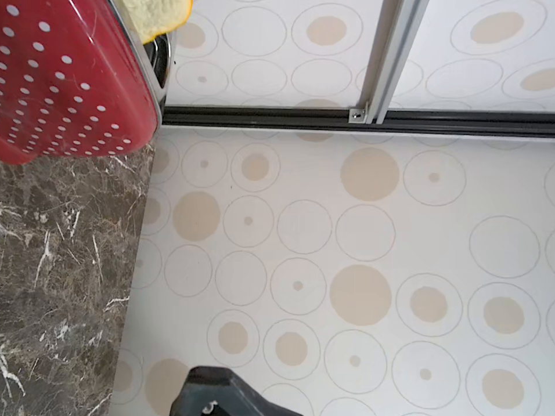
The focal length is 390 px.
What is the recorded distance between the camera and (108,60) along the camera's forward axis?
0.776ft

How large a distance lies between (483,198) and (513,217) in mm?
55

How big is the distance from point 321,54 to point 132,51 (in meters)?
0.491

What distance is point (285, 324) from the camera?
73.1 centimetres

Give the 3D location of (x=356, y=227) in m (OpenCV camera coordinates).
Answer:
(0.136, 0.037, 0.785)

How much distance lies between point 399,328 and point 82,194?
0.573 m

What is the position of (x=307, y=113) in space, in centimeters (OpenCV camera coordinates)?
(4.9, -17.0, 81.9)

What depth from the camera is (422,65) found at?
71.3 centimetres

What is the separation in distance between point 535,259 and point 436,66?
1.140 ft

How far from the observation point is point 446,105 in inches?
31.48

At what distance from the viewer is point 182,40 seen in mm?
673

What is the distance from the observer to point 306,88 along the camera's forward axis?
0.769 m

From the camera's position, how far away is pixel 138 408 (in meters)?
0.677

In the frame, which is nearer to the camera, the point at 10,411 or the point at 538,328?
the point at 10,411

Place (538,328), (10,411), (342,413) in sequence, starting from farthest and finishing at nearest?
1. (538,328)
2. (342,413)
3. (10,411)

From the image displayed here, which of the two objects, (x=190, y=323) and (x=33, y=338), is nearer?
(x=33, y=338)

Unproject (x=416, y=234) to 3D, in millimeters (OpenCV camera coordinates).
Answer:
(238, 50, 783)

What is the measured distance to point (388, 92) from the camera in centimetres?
72.8

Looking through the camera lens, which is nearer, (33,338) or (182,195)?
(33,338)

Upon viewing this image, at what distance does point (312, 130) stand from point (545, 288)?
0.460 m

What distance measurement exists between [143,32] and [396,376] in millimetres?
652

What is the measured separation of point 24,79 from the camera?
0.781ft

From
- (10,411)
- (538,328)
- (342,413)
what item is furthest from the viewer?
(538,328)
